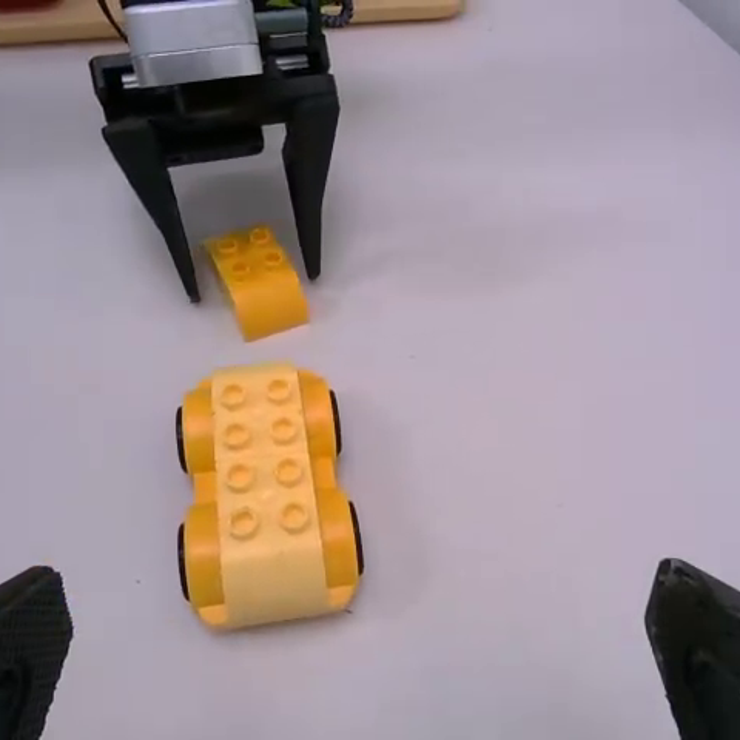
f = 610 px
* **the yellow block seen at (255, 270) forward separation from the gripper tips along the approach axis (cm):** 20.2
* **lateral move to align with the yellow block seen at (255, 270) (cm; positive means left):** 4.6
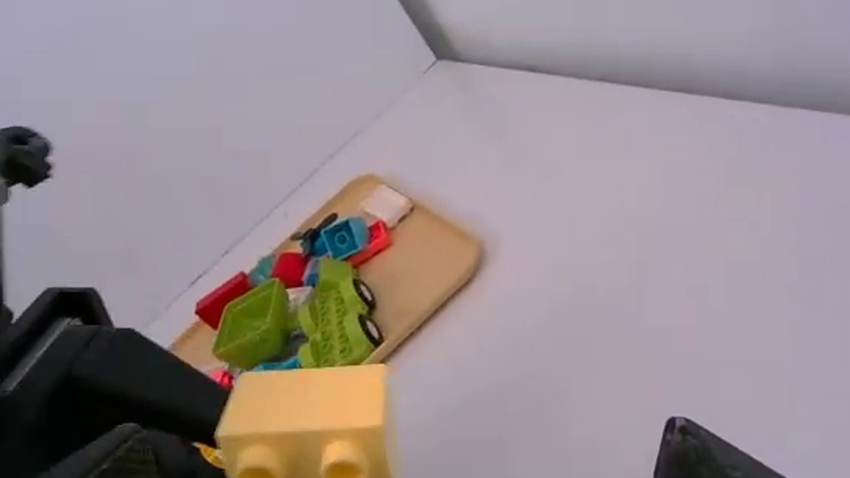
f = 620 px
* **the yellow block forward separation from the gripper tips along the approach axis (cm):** 1.7
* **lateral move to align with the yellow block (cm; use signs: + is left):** 1.9
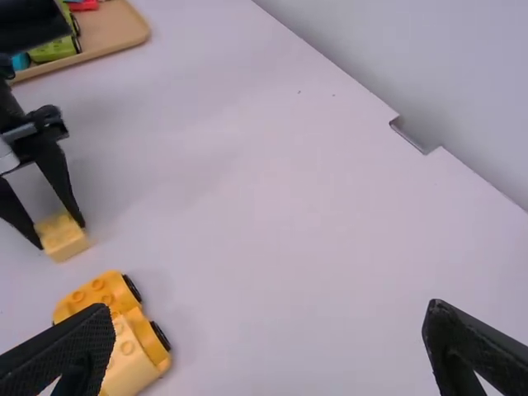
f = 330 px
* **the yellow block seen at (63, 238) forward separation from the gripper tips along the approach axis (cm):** 17.2
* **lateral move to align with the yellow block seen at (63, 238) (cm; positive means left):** 18.1
